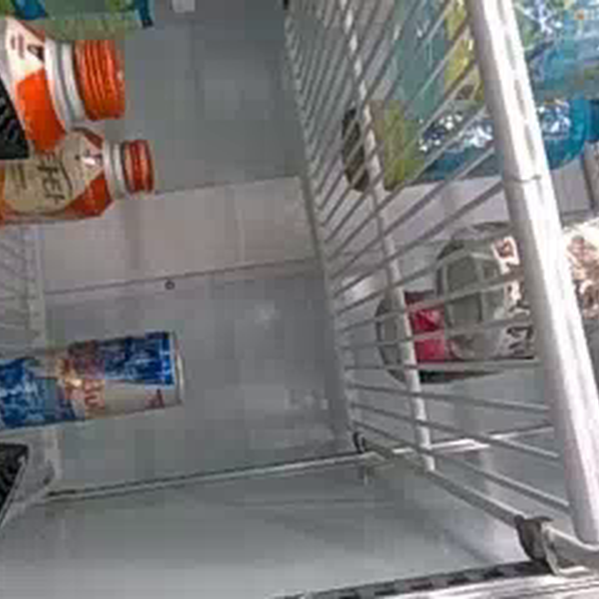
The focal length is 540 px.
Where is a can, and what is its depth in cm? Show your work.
Pixel: (113, 378)
Edges: (74, 345), (84, 420)
Apparent size = sqrt((84 - 74)**2 + (420 - 345)**2) = 76 px
True size ~ 4.9 cm
Distance from the camera = focal length * true size / apparent size = 540 * 4.9 / 76 = 34.8 cm
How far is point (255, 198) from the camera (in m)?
0.529
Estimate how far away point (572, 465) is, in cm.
17.6
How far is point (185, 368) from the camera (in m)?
0.515
